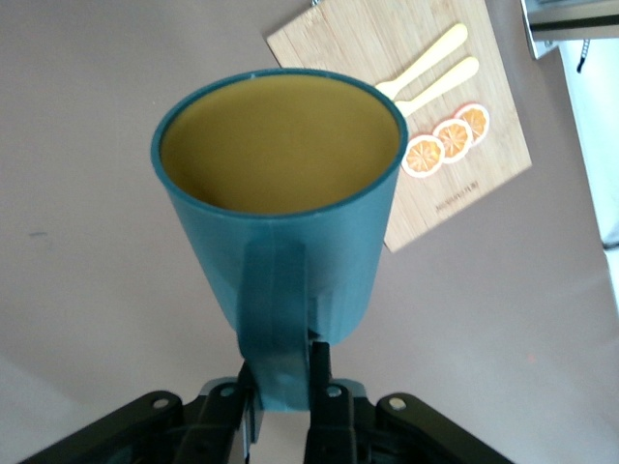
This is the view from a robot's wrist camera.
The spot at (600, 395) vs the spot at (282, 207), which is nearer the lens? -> The spot at (282, 207)
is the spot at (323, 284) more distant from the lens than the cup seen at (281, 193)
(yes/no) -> No
